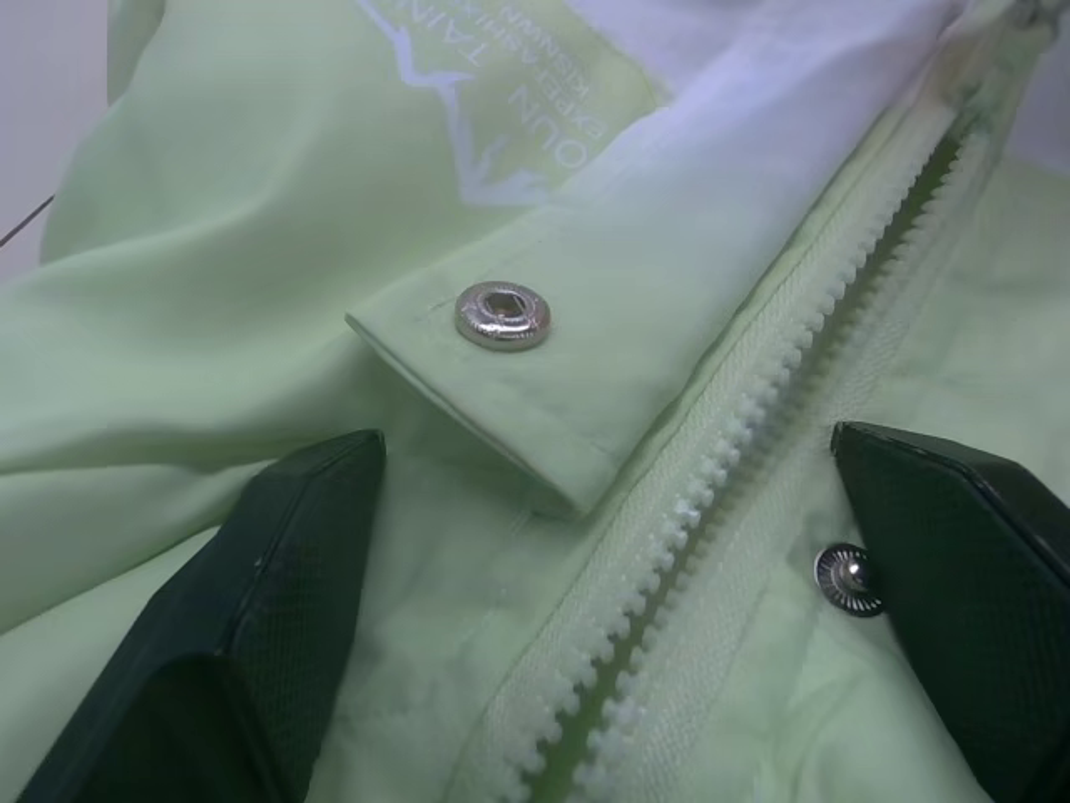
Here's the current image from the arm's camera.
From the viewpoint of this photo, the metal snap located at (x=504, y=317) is 9.0 cm away.
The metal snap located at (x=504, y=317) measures 1.3 cm across.
